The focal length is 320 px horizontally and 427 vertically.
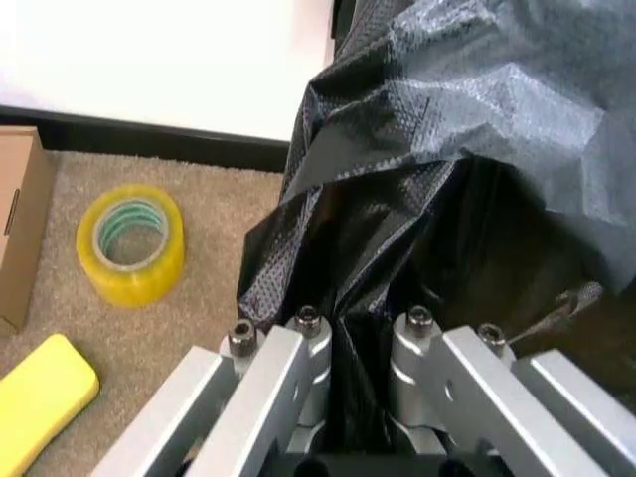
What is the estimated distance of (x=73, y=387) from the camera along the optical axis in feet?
1.087

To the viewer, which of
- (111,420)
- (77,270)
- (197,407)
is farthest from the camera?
(77,270)

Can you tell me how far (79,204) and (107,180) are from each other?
0.044 meters

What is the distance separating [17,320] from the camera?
0.360 metres

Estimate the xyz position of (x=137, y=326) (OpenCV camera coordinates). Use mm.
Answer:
(-221, 80, 397)

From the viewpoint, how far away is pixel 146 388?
0.371 meters

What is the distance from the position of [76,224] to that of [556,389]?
1.743ft

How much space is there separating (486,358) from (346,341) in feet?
0.135

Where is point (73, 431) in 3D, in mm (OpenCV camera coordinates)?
(-257, 152, 336)

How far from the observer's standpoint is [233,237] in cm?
48.4

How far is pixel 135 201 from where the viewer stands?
429mm

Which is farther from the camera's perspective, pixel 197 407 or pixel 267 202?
pixel 267 202

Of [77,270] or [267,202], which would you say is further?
[267,202]

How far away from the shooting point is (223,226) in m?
0.488

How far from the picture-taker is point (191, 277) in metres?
0.441

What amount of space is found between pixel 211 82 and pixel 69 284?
0.872 ft

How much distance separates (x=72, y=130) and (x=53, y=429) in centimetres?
30.9

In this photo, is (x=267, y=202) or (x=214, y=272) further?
(x=267, y=202)

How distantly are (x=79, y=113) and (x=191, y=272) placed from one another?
0.761 ft

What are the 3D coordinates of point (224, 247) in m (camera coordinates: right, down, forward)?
(-0.134, 0.008, 0.472)

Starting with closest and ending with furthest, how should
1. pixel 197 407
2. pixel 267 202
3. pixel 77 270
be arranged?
pixel 197 407 < pixel 77 270 < pixel 267 202

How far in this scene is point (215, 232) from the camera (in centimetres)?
48.0

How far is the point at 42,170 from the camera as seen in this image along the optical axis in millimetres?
435
